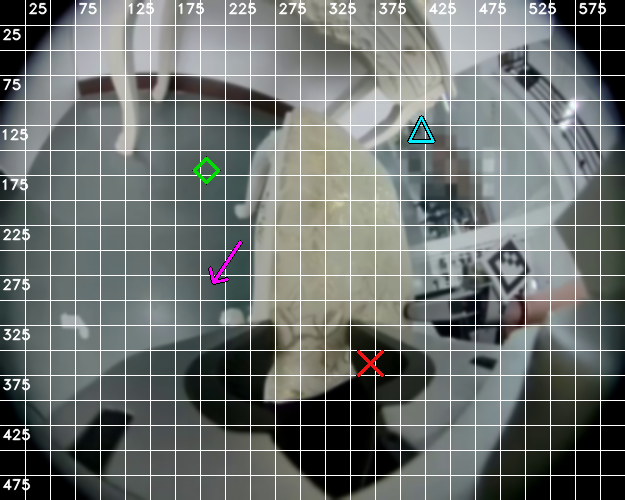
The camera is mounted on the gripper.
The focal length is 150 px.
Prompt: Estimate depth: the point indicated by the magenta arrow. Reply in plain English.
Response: The camera is 0.410 m from the point indicated by the magenta arrow.

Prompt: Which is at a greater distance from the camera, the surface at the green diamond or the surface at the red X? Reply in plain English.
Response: The surface at the green diamond sits farther back.

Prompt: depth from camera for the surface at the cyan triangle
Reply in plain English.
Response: It's about 3.410 m away.

